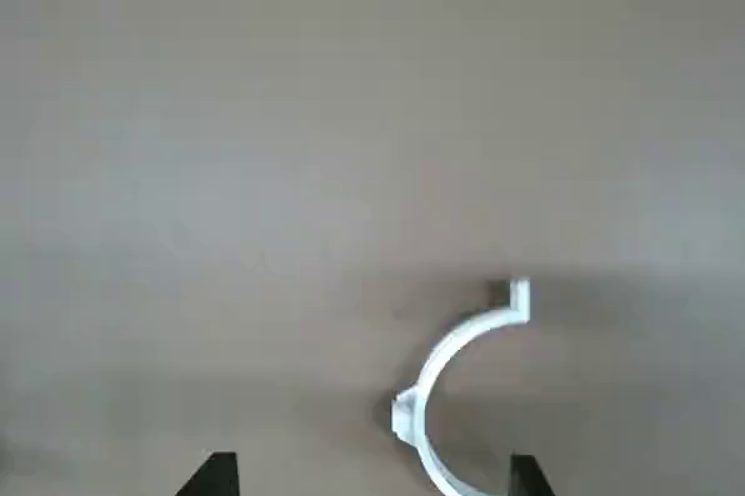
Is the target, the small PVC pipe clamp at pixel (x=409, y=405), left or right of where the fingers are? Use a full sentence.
Relative to my fingers, the small PVC pipe clamp at pixel (x=409, y=405) is on my right.
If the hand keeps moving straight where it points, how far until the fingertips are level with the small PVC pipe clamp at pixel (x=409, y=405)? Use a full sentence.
The approach depth from the fingertips to the small PVC pipe clamp at pixel (x=409, y=405) is about 4.2in.
